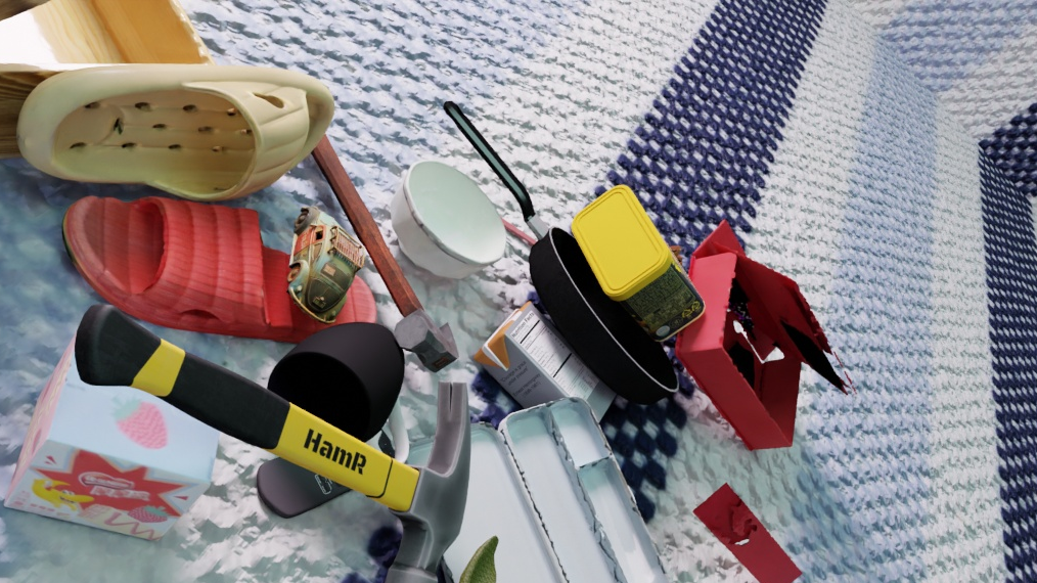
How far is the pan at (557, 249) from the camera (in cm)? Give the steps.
Edges: (442, 105), (676, 391)
True span parallel to the image plane ~ 36.1 cm
Apparent span = sqrt((676 - 442)**2 + (391 - 105)**2) = 370 px
Focal length ~ 940 px
Distance from the camera = focal length * true span / apparent span = 940 * 36.1 / 370 = 91.7 cm
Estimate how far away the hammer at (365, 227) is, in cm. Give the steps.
Edges: (311, 153), (446, 365)
True span parallel to the image plane ~ 21.9 cm
Apparent span = sqrt((446 - 311)**2 + (365 - 153)**2) = 251 px
Distance from the camera = focal length * true span / apparent span = 940 * 21.9 / 251 = 82.0 cm
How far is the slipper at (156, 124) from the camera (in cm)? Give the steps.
Edges: (15, 132), (326, 132)
True span parallel to the image plane ~ 23.3 cm
Apparent span = 326 - 15 = 311 px
Distance from the camera = focal length * true span / apparent span = 940 * 23.3 / 311 = 70.4 cm
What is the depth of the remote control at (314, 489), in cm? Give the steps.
Edges: (256, 488), (395, 455)
True span parallel to the image plane ~ 10.7 cm
Apparent span = sqrt((395 - 256)**2 + (488 - 455)**2) = 143 px
Distance from the camera = focal length * true span / apparent span = 940 * 10.7 / 143 = 70.3 cm
